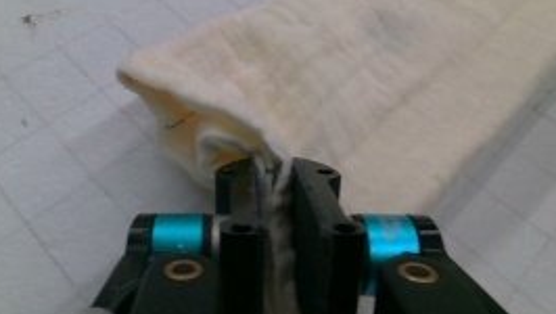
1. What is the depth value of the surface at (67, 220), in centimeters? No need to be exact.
11
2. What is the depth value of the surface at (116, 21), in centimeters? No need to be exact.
15
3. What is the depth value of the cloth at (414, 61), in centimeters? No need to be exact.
16
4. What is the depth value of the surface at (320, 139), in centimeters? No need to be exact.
12
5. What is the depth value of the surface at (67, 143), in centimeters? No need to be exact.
12
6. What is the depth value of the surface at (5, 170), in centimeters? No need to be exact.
11
